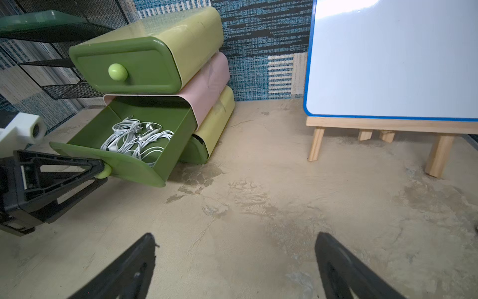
1. From the camera's view, to sweep the round pale green knob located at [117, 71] away from the gripper, do you sweep to the right?
(1) no
(2) yes
1
2. Sliding the camera sideways to get the round pale green knob out of the shot quickest, which way should it move, right or left?
(1) left
(2) right
2
3. Which half of the photo would a careless crop have to discard to lose the part of the top drawer located at [147, 57], right or left?
(1) left
(2) right
1
